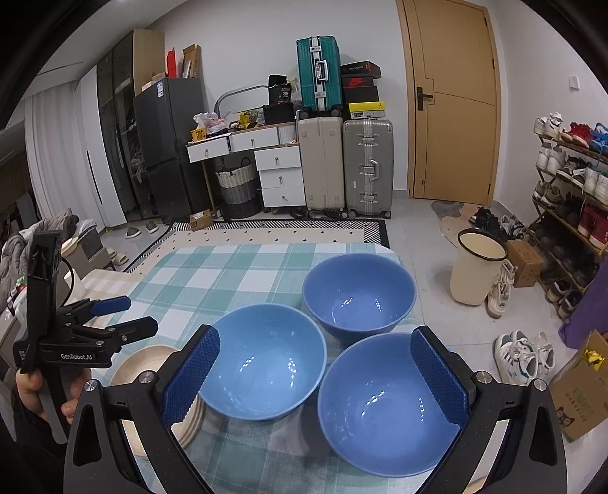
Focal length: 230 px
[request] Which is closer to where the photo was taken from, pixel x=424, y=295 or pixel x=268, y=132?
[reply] pixel x=424, y=295
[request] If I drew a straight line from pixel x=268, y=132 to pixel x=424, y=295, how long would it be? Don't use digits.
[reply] one hundred sixty-two centimetres
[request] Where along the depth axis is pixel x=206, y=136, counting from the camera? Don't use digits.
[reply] one hundred seventy-four centimetres
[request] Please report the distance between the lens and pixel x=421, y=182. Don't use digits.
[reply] two hundred thirteen centimetres
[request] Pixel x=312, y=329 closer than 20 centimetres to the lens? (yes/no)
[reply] no
